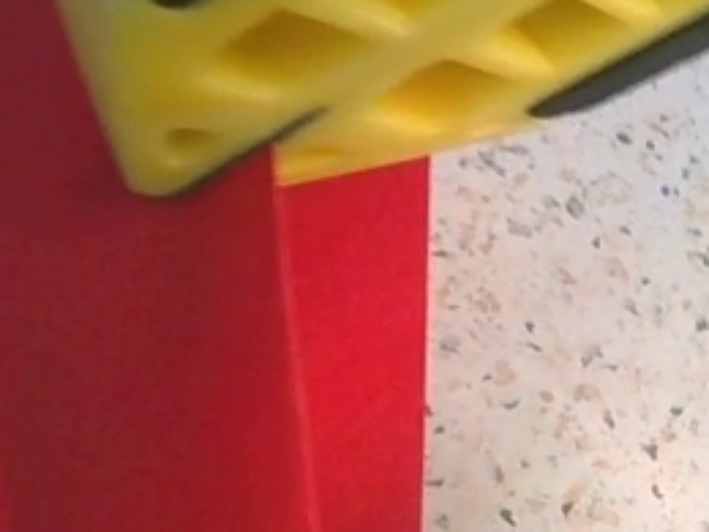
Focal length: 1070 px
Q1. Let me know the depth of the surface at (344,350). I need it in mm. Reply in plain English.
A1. The surface at (344,350) is at a depth of 150 millimetres.

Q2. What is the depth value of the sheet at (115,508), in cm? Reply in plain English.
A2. In camera coordinates, the sheet at (115,508) has a depth of 11.1 centimetres.

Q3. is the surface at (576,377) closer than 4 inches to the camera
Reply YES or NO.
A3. NO

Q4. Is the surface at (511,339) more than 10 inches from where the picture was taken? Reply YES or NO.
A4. NO

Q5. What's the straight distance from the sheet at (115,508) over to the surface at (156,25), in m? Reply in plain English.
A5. The straight-line distance between the sheet at (115,508) and the surface at (156,25) is 0.060 metres.

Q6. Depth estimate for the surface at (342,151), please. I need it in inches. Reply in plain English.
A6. In this image, the depth of the surface at (342,151) is roughly 3.8 inches.

